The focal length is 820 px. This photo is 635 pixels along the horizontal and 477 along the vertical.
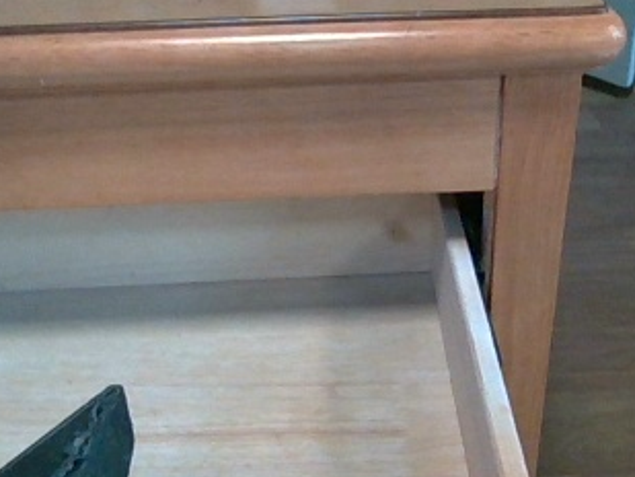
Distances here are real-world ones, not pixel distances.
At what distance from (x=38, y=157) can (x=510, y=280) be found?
0.798ft

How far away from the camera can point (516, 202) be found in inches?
15.91

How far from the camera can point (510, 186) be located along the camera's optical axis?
400mm

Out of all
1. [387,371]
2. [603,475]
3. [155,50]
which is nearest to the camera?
[155,50]

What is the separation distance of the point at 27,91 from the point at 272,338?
0.633 ft

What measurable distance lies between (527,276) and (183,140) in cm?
19.0

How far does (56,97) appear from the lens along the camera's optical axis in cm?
37.6

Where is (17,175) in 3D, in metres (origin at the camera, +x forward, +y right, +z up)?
(0.399, -0.141, 0.030)

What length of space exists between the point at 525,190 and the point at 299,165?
113 millimetres

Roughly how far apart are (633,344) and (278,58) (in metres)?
0.75

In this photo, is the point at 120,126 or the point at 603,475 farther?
the point at 603,475

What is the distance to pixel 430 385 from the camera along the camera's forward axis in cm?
43.5

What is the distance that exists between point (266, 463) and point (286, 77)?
0.18 m

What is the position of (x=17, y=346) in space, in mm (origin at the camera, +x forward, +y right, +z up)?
(487, -172, -62)

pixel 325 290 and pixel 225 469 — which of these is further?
pixel 325 290

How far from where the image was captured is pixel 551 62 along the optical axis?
1.169ft

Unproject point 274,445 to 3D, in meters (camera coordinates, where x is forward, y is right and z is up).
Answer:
(0.409, -0.021, -0.102)

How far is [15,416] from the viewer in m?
0.44

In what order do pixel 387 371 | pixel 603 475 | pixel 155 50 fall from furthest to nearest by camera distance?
pixel 603 475 > pixel 387 371 > pixel 155 50

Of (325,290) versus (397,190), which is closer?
(397,190)

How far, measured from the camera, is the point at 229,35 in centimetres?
35.6

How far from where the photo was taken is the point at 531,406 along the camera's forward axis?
480 millimetres

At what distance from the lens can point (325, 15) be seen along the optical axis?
36.1cm
